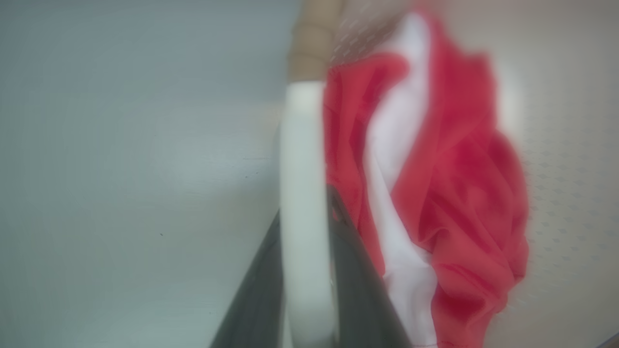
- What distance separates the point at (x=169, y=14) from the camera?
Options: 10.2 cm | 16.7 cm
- 16.7 cm
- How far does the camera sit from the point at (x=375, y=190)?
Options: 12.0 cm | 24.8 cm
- 12.0 cm
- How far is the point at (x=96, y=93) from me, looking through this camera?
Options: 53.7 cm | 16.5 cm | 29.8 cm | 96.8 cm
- 16.5 cm
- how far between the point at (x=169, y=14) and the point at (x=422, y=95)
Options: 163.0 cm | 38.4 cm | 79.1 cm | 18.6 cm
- 18.6 cm
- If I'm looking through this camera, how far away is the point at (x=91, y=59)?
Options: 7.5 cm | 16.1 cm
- 16.1 cm
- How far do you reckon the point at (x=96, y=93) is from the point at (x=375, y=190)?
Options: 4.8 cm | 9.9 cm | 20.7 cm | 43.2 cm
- 20.7 cm
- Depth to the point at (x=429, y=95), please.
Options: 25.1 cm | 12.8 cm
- 12.8 cm
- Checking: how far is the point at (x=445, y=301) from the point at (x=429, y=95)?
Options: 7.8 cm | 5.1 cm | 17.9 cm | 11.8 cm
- 11.8 cm
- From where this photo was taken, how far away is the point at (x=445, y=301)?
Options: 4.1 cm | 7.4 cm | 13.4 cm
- 13.4 cm
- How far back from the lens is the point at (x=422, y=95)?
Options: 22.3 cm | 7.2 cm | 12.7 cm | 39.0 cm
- 12.7 cm
